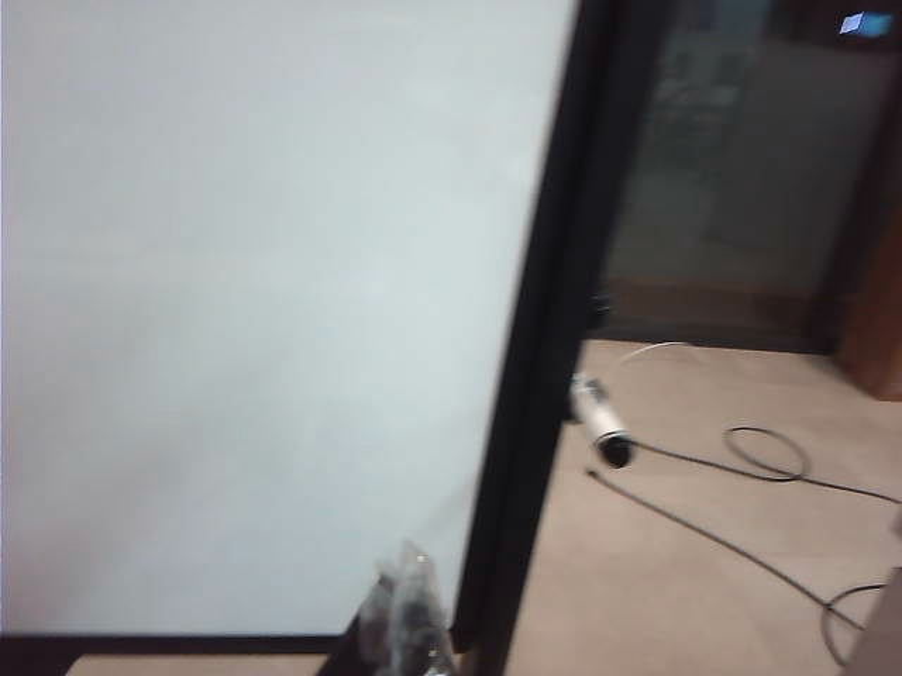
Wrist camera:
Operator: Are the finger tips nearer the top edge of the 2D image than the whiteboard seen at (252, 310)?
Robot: no
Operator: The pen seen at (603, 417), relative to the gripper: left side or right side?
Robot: right
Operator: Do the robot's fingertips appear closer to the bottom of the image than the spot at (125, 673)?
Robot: no
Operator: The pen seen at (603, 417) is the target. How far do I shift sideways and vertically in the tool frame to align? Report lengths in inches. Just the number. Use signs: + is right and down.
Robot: 2.9, 4.2
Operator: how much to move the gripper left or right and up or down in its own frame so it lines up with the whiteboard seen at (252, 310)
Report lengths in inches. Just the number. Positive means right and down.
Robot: -3.5, 2.4
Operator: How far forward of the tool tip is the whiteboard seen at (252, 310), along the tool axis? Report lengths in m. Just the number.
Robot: 0.190
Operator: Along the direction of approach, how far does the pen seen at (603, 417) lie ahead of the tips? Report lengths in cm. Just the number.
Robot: 17.5
